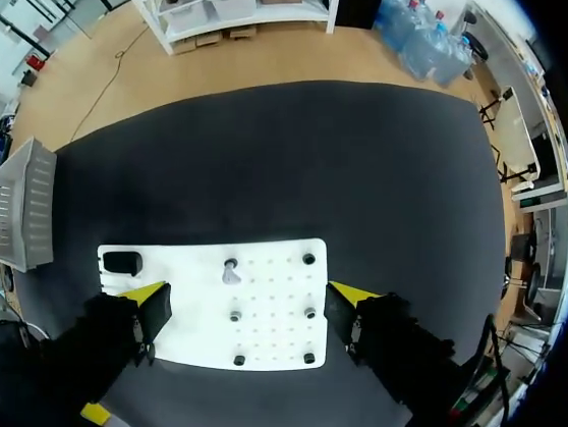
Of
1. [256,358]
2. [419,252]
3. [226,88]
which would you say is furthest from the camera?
[226,88]

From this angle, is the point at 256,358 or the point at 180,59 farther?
the point at 180,59

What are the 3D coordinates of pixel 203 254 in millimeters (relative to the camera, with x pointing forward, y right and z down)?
(218, -86, 45)

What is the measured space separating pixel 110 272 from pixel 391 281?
35.9 cm

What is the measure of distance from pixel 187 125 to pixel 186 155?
4.2cm

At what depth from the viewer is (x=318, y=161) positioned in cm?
23.6

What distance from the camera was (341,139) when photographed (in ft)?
0.784

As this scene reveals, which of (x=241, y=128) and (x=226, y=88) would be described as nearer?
(x=241, y=128)

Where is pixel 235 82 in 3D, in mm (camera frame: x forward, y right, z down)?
(1051, -256, -758)

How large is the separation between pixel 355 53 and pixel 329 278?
1.482 meters

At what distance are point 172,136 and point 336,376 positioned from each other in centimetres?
37.9

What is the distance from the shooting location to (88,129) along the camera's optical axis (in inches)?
39.96

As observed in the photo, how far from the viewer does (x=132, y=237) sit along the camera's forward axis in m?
0.224

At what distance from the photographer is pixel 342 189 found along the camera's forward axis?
0.234m

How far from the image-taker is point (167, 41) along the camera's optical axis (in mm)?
951

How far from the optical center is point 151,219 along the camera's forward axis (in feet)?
0.744

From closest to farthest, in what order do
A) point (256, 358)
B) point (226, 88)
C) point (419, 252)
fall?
point (256, 358) < point (419, 252) < point (226, 88)

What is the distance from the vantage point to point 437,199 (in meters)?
0.236

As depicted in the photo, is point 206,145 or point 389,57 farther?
point 389,57

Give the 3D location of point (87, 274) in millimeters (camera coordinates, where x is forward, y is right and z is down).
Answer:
(215, -295, 98)

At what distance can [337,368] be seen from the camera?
0.216 meters

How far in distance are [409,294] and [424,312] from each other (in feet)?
0.154

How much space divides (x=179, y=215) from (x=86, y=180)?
0.640ft
